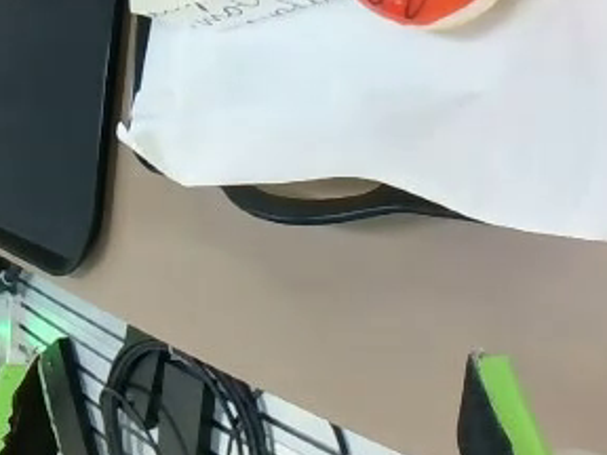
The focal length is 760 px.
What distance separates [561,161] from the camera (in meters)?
0.260

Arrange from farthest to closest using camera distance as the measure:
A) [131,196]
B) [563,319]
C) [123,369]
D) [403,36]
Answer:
[123,369] → [131,196] → [403,36] → [563,319]

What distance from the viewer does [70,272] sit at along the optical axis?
0.538m

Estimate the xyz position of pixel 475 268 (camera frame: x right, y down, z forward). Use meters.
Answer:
(0.072, 0.018, 0.313)

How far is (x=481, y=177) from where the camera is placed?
0.926 ft

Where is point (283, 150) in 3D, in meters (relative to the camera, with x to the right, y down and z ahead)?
(-0.009, -0.036, 0.353)

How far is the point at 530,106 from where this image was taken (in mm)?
272

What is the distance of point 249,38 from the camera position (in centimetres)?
39.1

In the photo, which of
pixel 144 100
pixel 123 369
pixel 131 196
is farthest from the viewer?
pixel 123 369

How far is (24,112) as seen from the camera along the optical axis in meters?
0.605

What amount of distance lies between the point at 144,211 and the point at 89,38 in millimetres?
144

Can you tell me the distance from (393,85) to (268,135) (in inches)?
2.82

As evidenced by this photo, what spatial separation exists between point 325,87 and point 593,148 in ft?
0.470

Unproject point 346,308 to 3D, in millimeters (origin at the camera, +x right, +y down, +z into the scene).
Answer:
(21, 39, 363)

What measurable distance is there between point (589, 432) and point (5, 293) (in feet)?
2.794

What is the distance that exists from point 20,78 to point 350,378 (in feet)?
1.354

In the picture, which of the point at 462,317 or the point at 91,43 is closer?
the point at 462,317

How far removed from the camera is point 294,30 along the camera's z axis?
1.221ft

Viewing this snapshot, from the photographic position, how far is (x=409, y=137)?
1.018 ft

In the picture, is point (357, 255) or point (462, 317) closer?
point (462, 317)

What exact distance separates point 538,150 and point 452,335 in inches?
3.70

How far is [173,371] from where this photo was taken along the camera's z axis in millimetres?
685

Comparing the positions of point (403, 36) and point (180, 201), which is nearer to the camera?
point (403, 36)
